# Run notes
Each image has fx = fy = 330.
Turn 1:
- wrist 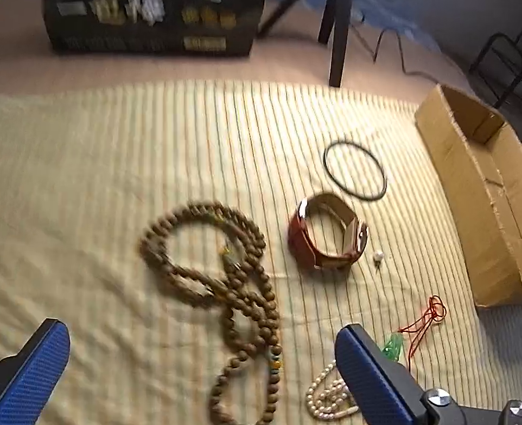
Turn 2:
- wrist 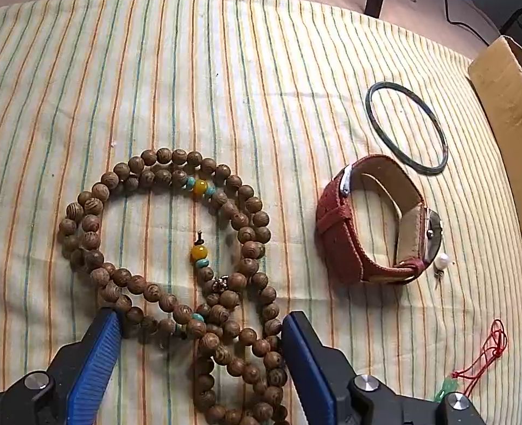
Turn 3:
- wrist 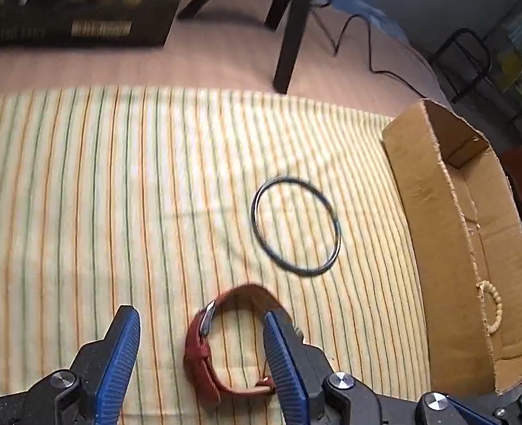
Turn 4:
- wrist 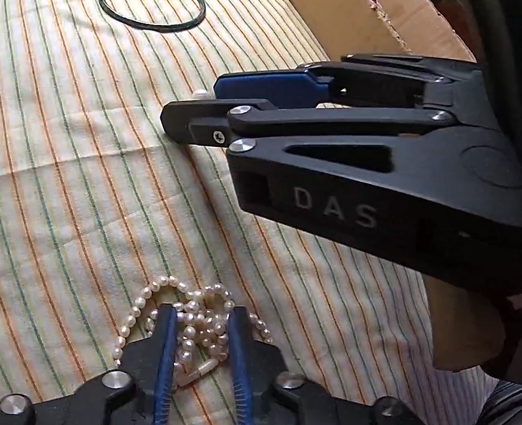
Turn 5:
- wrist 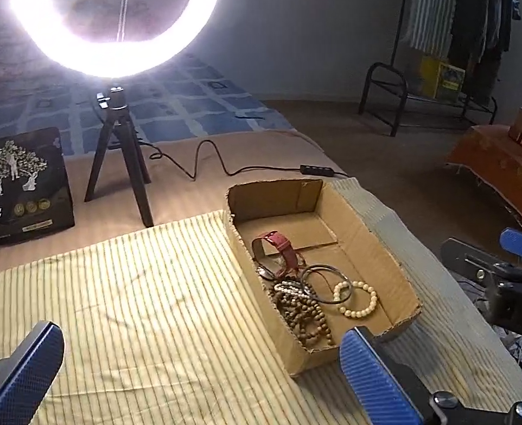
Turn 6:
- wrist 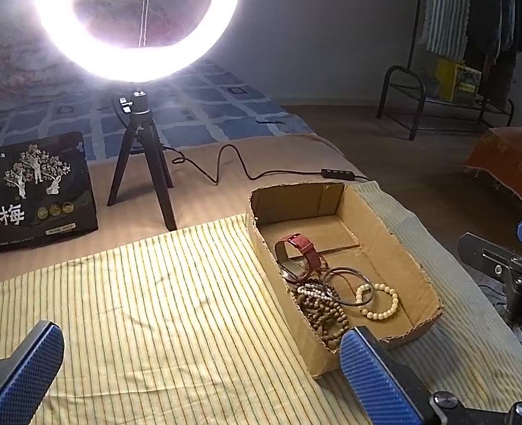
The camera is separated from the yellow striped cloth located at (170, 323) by 14 in.
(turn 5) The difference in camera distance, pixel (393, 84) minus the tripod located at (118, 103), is 61 in.
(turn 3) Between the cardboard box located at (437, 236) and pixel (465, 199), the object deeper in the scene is pixel (465, 199).
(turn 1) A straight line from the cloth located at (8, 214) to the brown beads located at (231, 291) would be 7 in long.
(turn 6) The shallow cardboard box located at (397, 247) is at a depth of 16 in.
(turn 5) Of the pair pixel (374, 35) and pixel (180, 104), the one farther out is pixel (374, 35).
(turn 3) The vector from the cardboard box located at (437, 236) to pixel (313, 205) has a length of 4 in.
